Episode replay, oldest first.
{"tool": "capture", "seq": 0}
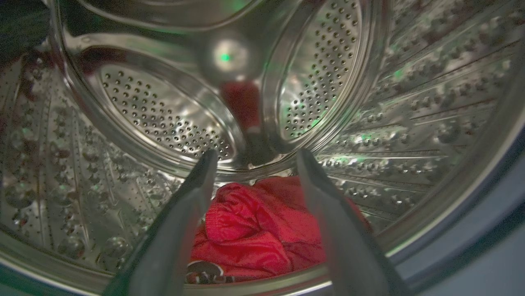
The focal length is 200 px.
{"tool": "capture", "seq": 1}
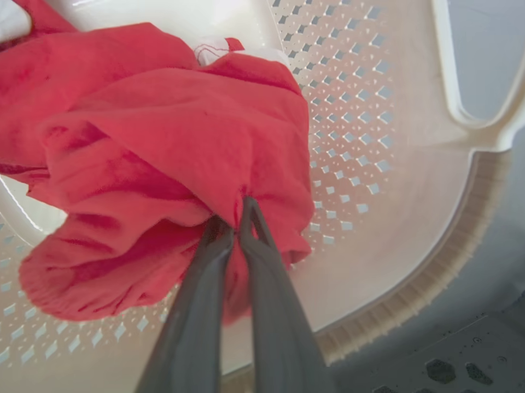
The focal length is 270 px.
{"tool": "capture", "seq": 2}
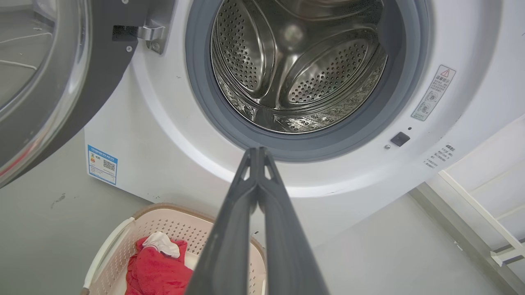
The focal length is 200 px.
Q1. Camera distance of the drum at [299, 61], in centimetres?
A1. About 64.9 centimeters.

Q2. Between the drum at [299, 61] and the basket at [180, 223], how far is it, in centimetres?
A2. About 56.8 centimeters.

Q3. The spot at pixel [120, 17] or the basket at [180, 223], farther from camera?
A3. The basket at [180, 223].

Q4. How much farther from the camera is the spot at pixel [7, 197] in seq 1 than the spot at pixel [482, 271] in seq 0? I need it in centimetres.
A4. 7.3 centimeters.

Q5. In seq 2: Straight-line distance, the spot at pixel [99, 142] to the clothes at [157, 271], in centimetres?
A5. About 28.7 centimeters.

